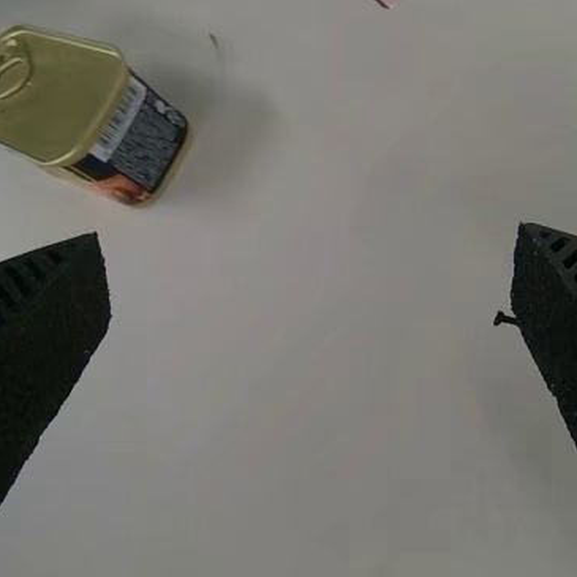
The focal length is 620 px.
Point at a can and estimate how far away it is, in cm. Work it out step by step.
Location: (56, 97)
Opposite edges: (46, 169), (110, 46)
Size in the image = sqrt((110 - 46)^2 + (169 - 46)^2) = 139 px
True size ≈ 5.7 cm
Distance = focal length * true size / size in the image = 620 * 5.7 / 139 = 25.4 cm
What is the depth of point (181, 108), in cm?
29.8
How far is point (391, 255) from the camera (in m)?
0.22
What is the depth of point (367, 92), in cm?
25.5
